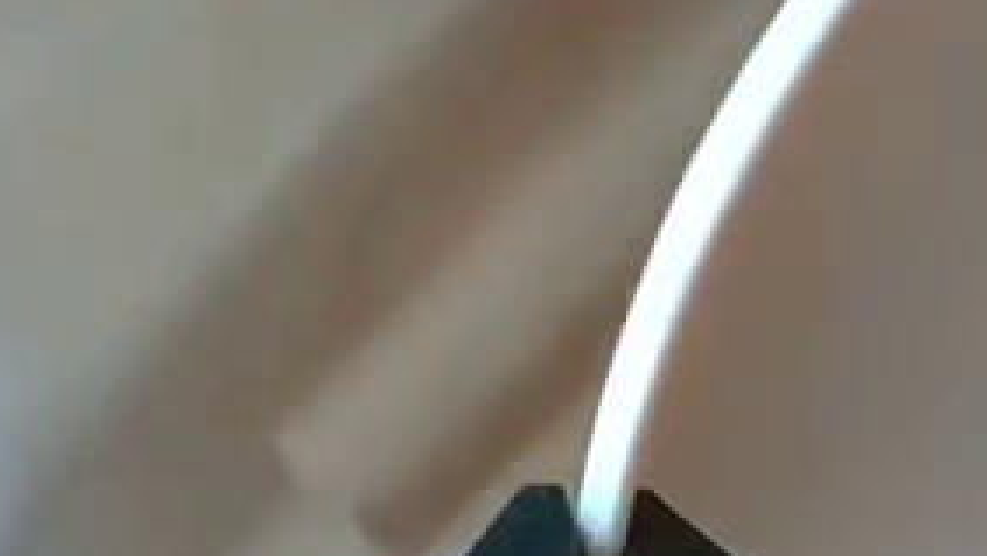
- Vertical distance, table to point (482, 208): 0.0 centimetres
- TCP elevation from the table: 15.5 centimetres
